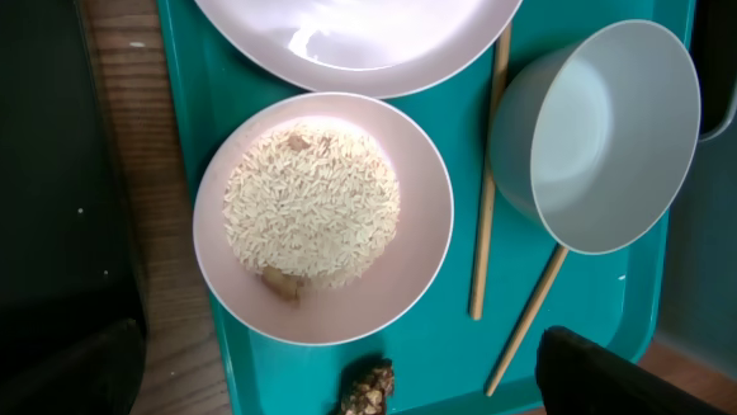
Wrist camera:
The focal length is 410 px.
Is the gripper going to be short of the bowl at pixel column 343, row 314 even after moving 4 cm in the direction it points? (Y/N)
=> Y
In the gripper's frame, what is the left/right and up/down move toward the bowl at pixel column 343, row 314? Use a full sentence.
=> It's 0.1 cm right and 7.6 cm down in the gripper's frame.
